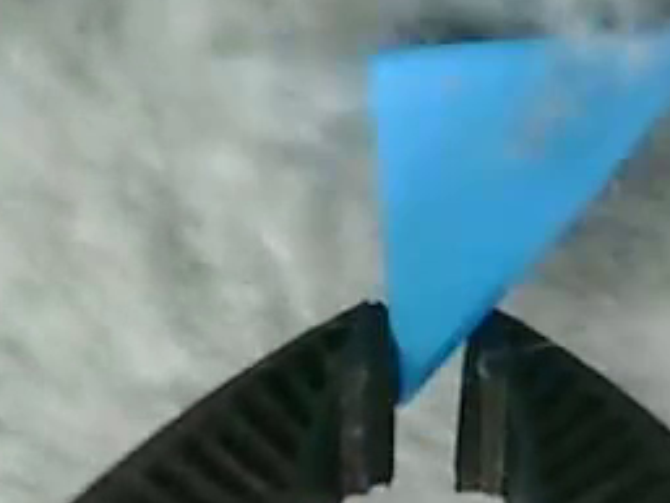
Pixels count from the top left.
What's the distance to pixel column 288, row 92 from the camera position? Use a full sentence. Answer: The distance between the camera and pixel column 288, row 92 comes out to 123 millimetres.
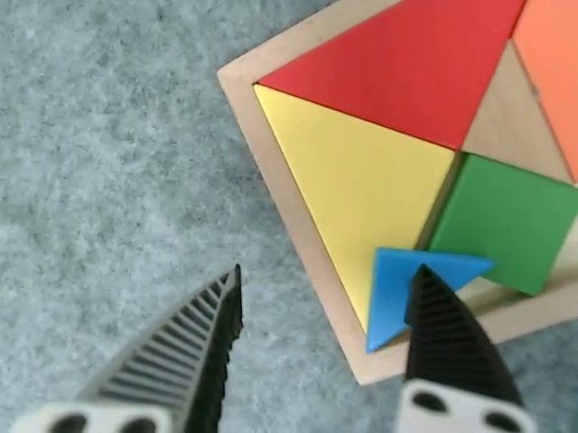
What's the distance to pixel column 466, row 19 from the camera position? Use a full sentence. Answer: The distance between the camera and pixel column 466, row 19 comes out to 116 millimetres.
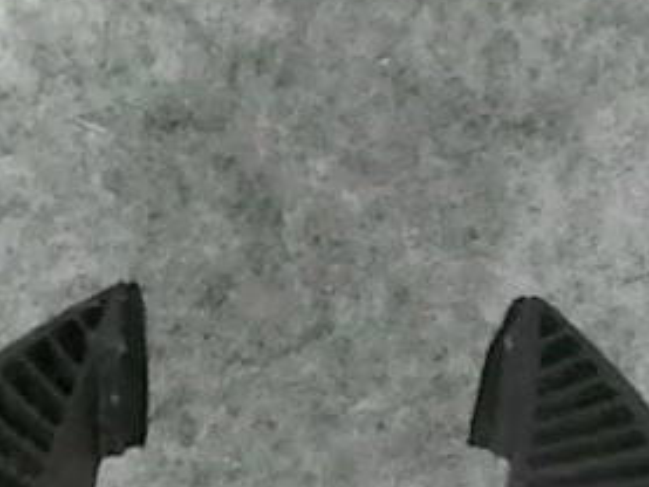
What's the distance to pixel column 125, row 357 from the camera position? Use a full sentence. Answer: The distance between the camera and pixel column 125, row 357 comes out to 118 millimetres.
